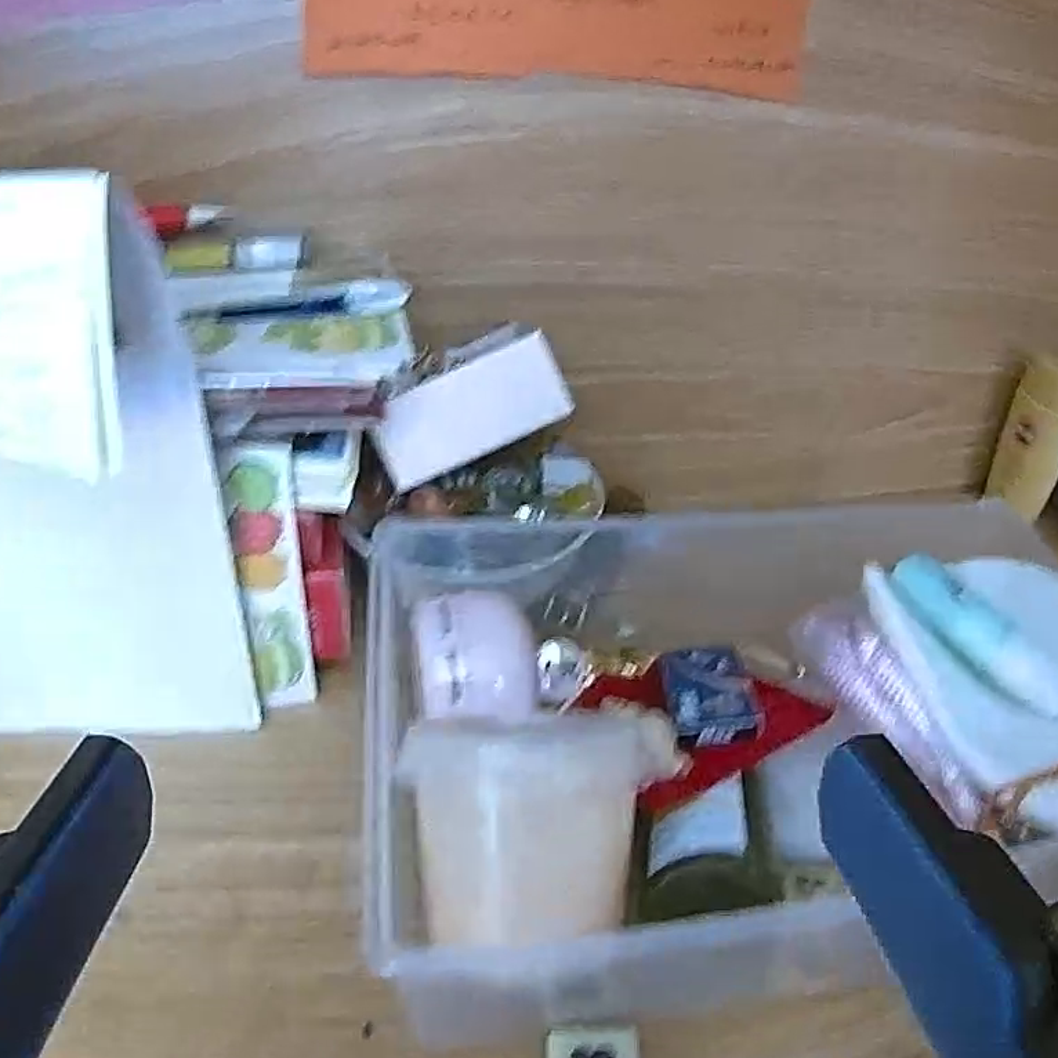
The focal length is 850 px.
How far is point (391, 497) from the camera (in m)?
0.321
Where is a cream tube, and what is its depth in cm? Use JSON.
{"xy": [1035, 431], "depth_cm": 39.2}
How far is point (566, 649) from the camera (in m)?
0.290
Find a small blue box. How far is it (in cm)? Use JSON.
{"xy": [713, 694], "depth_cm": 26.0}
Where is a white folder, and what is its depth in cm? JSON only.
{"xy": [47, 500], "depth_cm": 24.4}
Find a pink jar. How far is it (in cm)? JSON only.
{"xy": [475, 652], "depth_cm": 25.9}
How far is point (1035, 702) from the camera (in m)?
0.208
